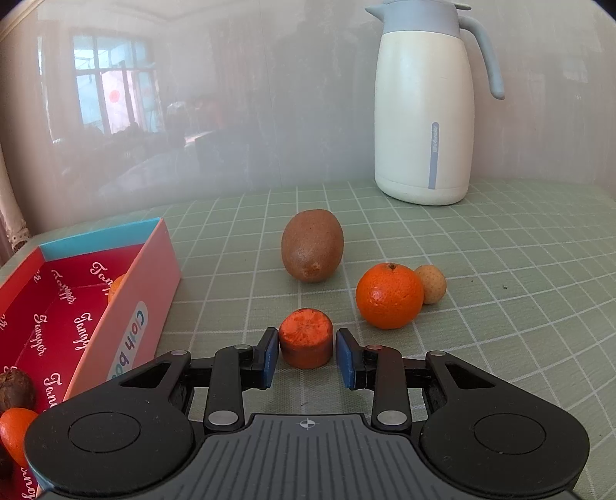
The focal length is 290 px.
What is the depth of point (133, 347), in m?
0.135
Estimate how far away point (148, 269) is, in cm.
16.9
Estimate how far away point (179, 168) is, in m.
0.398
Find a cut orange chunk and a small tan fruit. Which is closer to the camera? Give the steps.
Cut orange chunk: at (306, 342), depth ≈ 13.5 cm
Small tan fruit: at (433, 284), depth ≈ 17.1 cm
Comparison: 13.5 < 17.1
Closer to the camera: cut orange chunk
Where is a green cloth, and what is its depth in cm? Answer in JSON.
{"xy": [481, 308], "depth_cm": 17.3}
